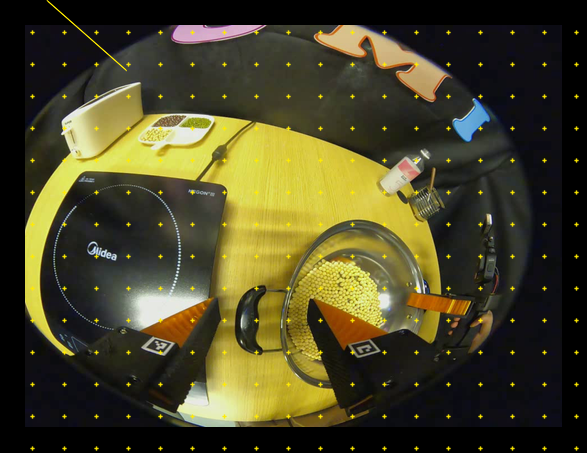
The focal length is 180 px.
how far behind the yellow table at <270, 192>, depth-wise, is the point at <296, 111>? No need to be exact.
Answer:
7 centimetres
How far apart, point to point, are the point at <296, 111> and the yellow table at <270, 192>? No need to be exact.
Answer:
28 centimetres
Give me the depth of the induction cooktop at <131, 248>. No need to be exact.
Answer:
13 centimetres
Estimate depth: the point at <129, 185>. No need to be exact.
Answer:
15 centimetres
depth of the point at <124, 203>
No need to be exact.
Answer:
14 centimetres
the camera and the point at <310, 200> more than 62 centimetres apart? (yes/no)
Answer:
no
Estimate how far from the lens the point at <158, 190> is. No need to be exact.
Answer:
17 centimetres
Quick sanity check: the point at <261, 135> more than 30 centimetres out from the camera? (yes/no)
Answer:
yes
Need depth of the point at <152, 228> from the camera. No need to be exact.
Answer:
15 centimetres
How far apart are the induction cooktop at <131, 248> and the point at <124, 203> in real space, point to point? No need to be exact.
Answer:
7 centimetres
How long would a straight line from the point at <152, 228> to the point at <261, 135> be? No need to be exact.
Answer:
34 centimetres
